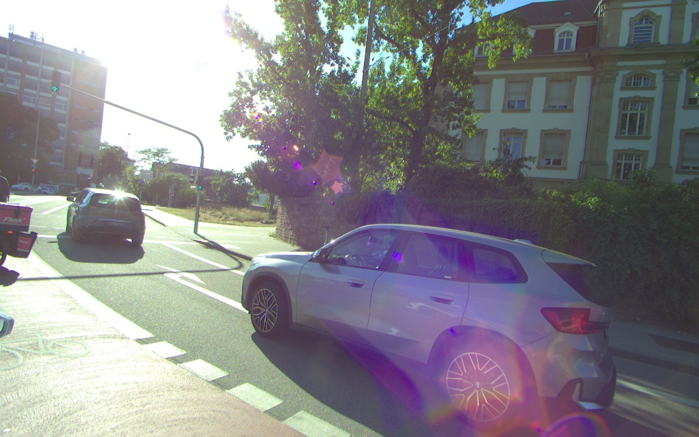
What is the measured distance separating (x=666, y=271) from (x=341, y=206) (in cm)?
995

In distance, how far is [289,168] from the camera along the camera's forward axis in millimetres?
18509

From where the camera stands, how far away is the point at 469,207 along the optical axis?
1041 cm

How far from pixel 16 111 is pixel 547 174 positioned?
101998mm

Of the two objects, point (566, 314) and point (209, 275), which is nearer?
point (566, 314)

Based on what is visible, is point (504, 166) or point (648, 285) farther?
point (504, 166)

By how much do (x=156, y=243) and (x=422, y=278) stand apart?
42.5 feet

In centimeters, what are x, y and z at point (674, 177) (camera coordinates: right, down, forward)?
(2232, -339, 2484)

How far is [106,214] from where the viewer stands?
10580 mm

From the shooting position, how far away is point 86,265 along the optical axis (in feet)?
25.5

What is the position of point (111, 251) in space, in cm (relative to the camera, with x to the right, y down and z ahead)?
(-683, 62, 1024)

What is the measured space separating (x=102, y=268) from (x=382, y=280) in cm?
690

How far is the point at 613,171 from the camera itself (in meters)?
26.0

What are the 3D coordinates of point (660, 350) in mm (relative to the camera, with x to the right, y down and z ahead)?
(5362, 2030, 6217)

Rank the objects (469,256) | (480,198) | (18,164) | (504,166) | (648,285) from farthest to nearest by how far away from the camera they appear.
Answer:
1. (18,164)
2. (504,166)
3. (480,198)
4. (648,285)
5. (469,256)

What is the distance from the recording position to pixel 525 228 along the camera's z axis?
9.27m

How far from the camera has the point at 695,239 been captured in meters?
7.38

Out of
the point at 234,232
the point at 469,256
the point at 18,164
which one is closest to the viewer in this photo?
the point at 469,256

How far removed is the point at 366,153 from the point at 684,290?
36.8 ft

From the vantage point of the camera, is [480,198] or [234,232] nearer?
[480,198]

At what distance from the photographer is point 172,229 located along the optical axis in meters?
21.4

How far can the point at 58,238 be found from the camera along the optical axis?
11.4m

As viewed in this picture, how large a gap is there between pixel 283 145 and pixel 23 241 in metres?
12.7
